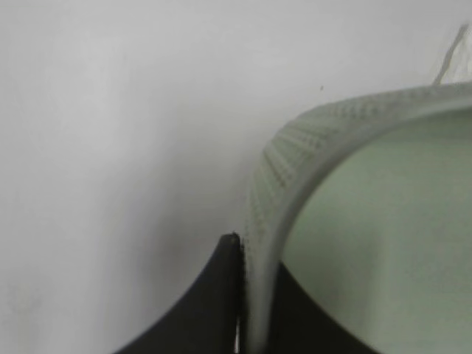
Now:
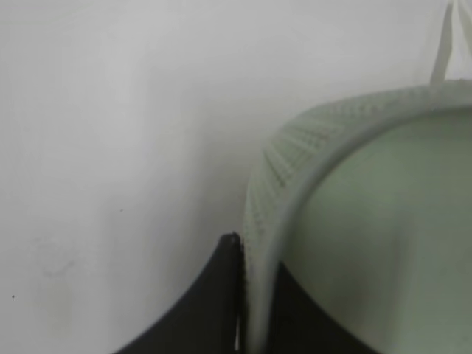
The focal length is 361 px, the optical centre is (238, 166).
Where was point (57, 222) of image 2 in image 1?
[27, 263]
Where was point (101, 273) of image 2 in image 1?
[63, 302]
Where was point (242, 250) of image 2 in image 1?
on the gripper
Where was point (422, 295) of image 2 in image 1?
hidden
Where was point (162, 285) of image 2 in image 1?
[114, 310]
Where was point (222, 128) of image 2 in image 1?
[162, 188]
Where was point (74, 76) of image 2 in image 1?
[44, 150]
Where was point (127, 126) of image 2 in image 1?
[86, 188]
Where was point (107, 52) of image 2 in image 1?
[71, 133]
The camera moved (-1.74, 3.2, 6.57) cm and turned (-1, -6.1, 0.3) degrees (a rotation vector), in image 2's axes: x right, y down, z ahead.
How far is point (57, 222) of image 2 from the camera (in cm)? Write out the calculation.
In image 1: (27, 263)
Lens distortion: small
With the camera's turn undone = (27, 263) rotated by (1, 6.1, -0.3) degrees = (77, 252)
Parallax in y = 252 - 222 = 30 px
Pixels from centre = 252 - 166 = 86 px
Depth = (focal length * move down - pixels from centre * move ahead) / parallax = (361 * 3.2 - 86 * 6.57) / 30 = (1155.2 - 565.02) / 30 = 590.18 / 30 = 19.7 cm
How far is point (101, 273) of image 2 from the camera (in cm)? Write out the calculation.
In image 1: (63, 302)
Lens distortion: small
With the camera's turn undone = (63, 302) rotated by (1, 6.1, -0.3) degrees = (110, 290)
Parallax in y = 290 - 273 = 17 px
Pixels from centre = 290 - 166 = 124 px
Depth = (focal length * move down - pixels from centre * move ahead) / parallax = (361 * 3.2 - 124 * 6.57) / 17 = (1155.2 - 814.68) / 17 = 340.52 / 17 = 20.0 cm
